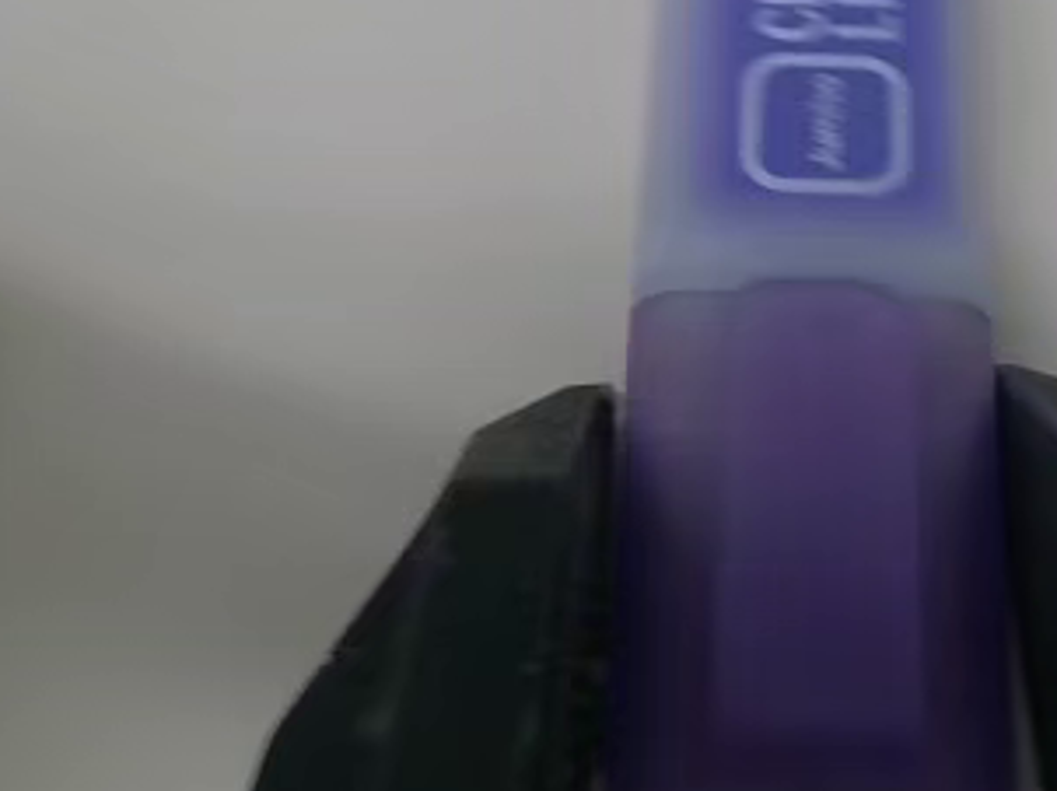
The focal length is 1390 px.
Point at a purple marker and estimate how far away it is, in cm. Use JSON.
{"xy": [810, 666], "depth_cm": 8.3}
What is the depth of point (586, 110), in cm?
11.7
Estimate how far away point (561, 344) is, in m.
0.110
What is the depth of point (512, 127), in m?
0.116
